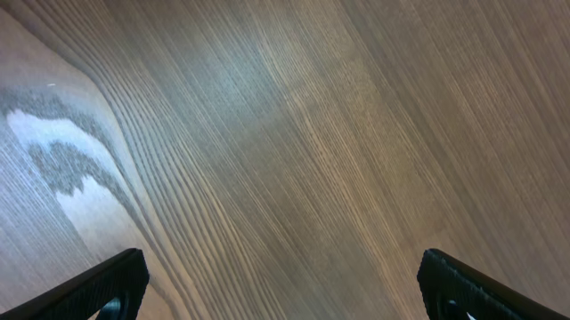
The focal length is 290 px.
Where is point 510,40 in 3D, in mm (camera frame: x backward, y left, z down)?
(-346, -271, -146)

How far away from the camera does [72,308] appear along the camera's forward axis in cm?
6.3

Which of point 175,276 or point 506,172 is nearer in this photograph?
point 175,276

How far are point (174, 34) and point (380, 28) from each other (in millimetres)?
231

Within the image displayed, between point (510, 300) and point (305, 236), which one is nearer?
point (510, 300)

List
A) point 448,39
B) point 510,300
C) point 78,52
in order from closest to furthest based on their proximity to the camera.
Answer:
point 510,300
point 78,52
point 448,39

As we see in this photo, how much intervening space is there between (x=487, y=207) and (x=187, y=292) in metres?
0.372

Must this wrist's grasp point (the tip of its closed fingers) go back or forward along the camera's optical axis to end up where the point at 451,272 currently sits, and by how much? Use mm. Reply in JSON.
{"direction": "back", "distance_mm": 17}

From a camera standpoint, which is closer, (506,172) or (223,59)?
(223,59)

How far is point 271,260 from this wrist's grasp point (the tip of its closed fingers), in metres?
0.250

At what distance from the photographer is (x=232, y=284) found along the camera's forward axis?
328 mm

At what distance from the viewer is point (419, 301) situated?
0.351 meters

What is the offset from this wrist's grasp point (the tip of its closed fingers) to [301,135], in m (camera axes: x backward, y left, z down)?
(-0.232, -0.018, -0.062)

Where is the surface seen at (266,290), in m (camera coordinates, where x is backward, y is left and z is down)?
(-0.332, 0.023, 0.149)

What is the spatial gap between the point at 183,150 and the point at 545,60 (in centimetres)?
44.6

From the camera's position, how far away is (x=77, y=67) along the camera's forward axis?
0.301 m

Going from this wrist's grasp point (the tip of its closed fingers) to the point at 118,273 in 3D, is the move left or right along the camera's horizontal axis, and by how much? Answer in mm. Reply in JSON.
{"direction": "left", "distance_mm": 46}

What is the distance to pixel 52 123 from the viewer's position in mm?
301

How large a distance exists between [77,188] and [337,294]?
0.314m

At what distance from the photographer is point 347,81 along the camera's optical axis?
330 mm

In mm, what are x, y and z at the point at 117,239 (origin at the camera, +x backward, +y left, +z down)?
(-313, 185, 86)

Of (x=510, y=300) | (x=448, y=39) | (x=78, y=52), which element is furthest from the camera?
(x=448, y=39)

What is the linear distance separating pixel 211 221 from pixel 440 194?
27.2 cm

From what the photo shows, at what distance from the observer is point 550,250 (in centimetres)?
36.5

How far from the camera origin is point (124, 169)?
31.0cm

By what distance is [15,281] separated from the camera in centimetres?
30.6

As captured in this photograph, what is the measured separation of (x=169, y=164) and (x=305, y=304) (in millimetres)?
224
